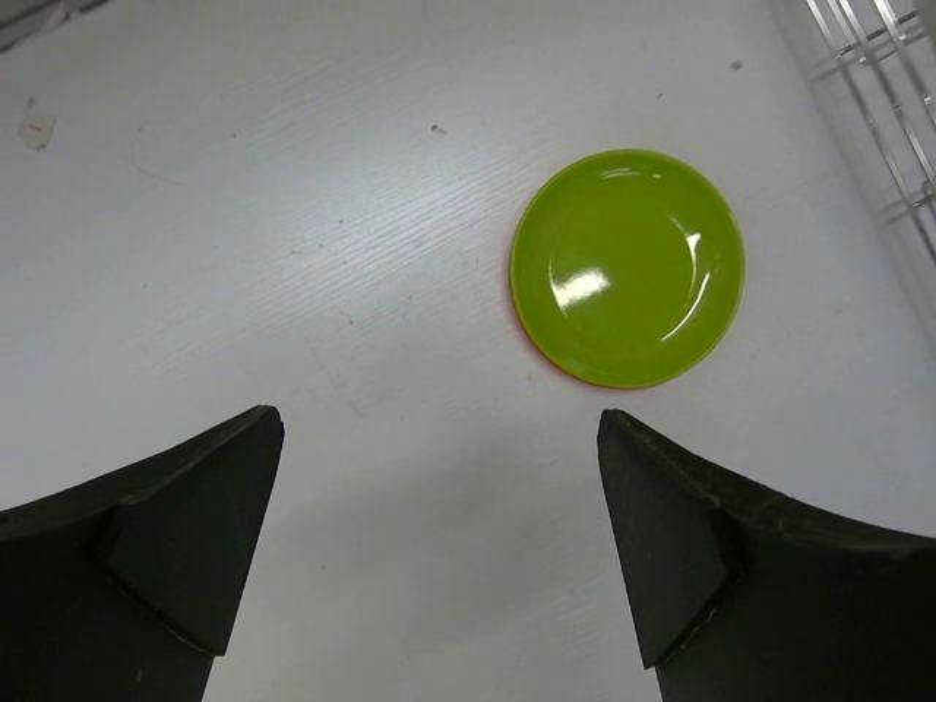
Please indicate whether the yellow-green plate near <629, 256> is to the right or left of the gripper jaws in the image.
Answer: right
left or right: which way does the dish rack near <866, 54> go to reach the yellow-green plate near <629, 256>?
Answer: left
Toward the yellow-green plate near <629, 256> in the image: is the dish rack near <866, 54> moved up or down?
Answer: down
